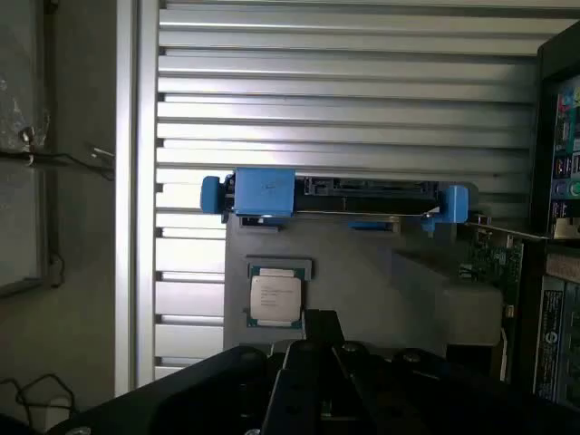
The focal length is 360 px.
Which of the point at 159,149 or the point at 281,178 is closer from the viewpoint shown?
the point at 281,178

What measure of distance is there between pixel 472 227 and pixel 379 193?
0.139 metres

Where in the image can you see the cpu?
(275, 300)

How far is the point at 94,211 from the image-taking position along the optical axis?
1.139 metres

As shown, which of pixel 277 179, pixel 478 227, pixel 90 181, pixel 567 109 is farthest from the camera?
pixel 90 181

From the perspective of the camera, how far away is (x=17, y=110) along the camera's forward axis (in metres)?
1.003

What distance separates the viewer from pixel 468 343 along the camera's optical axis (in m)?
0.172

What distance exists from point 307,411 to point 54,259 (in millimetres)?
1312

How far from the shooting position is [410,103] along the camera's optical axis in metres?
0.309

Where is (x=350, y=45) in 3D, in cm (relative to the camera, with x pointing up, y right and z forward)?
(15.2, 5.3, 30.7)

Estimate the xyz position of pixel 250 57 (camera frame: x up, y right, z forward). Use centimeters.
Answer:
(14.3, -3.4, 31.0)

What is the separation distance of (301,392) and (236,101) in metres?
0.277

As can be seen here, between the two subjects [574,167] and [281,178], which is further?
[574,167]

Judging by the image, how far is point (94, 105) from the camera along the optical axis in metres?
1.095

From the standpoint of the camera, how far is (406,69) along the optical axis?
1.007 feet

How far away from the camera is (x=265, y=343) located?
0.312 m

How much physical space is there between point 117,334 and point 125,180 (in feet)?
0.459

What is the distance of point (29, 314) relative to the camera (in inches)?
46.00
